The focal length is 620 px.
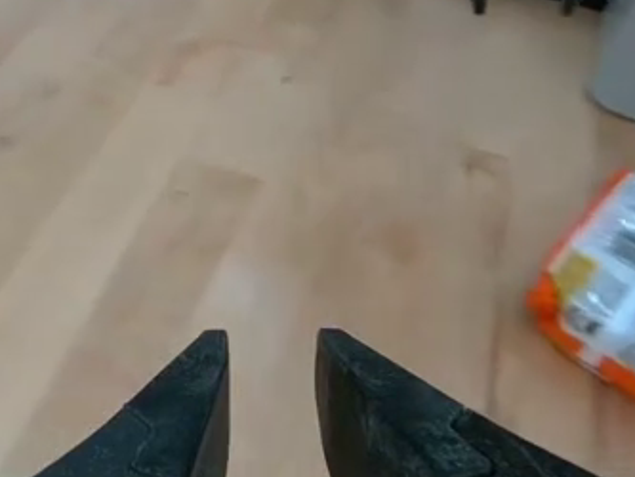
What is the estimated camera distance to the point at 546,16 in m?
0.509

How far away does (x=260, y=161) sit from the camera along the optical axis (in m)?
0.363

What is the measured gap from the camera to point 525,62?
46.7 cm

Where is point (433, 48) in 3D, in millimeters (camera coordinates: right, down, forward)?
(80, -134, 460)

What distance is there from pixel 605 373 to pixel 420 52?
0.823 ft

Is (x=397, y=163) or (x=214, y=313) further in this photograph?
(x=397, y=163)

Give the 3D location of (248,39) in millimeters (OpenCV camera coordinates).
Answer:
(-49, -139, 433)

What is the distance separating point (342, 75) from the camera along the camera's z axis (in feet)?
1.394

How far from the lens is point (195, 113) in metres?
0.378

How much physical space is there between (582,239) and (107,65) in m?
0.296

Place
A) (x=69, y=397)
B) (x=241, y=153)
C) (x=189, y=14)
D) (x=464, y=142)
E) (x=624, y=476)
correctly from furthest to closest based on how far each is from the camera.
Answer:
(x=189, y=14) → (x=464, y=142) → (x=241, y=153) → (x=624, y=476) → (x=69, y=397)

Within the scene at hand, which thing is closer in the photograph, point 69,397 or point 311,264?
point 69,397

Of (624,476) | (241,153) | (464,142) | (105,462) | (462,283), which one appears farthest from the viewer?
(464,142)

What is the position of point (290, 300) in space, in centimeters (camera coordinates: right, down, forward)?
(-1.4, 3.1, 30.7)

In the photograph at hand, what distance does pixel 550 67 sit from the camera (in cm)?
46.8

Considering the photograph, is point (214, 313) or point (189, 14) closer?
point (214, 313)

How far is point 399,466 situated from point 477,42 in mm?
447

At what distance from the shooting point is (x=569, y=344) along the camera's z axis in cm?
31.0

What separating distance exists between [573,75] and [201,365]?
44.4cm

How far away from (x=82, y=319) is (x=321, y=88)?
221mm

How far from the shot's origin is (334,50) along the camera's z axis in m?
0.440

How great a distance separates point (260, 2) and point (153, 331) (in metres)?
0.285

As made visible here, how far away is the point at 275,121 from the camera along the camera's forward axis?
38.6 cm
